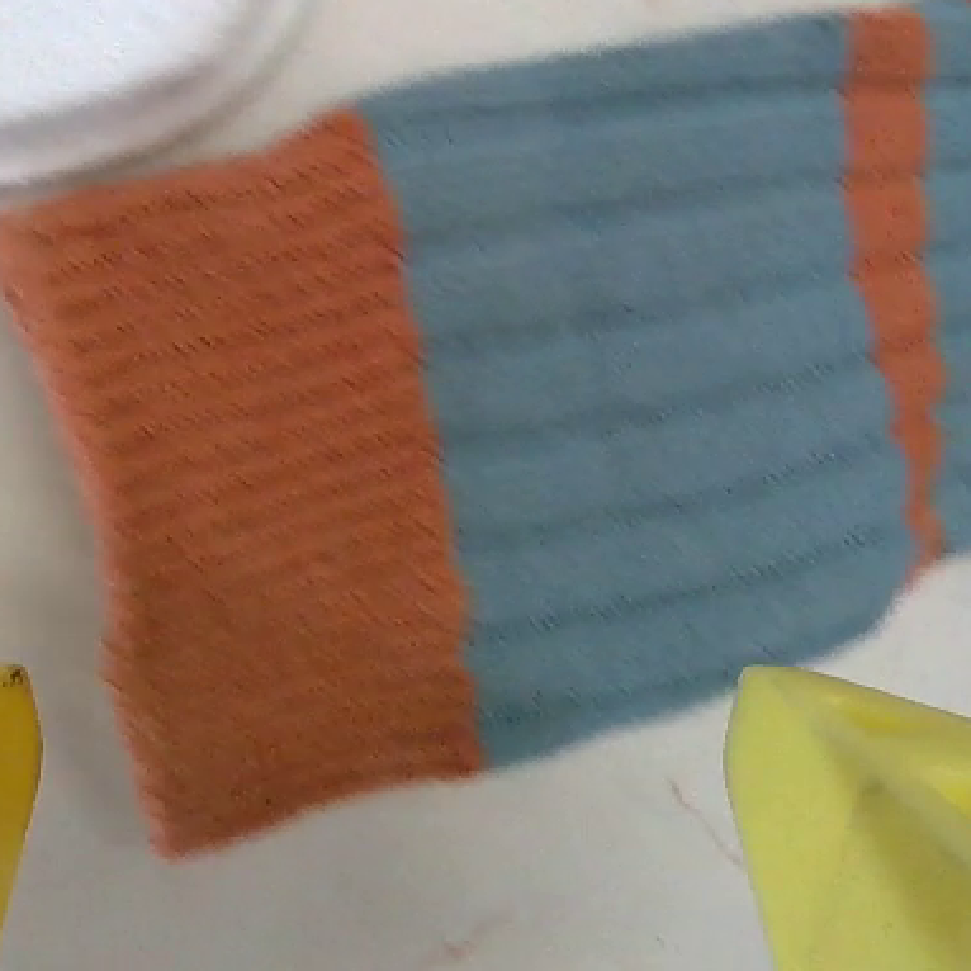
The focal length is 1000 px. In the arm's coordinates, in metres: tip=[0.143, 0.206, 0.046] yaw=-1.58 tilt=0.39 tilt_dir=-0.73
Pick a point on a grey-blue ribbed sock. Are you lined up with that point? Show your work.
Grey-blue ribbed sock: at (657, 389)
Where the gripper would land: (334, 619)
Gap right in the picture ≈ 0.041 m
Gap up in the picture ≈ 0.025 m
Picture right, in the arm's axes = (cos(yaw), sin(yaw)) = (cos(-1.58), sin(-1.58)) = (-0.009, -1.000)
Picture up, in the arm's axes = (-sin(yaw), cos(yaw)) = (1.000, -0.009)
Move = gap right × picture right + gap up × picture up = 0.041 × (-0.009, -1.000) + 0.025 × (1.000, -0.009) = (0.025, -0.041) m
Target = tip + move = (0.143, 0.206) + (0.025, -0.041) = (0.168, 0.165) m
Length of the move = √(0.025² + (-0.041)²) = 0.048 m
Lined up (within 0.02 m)? 0.048 ≥ 0.02, so no
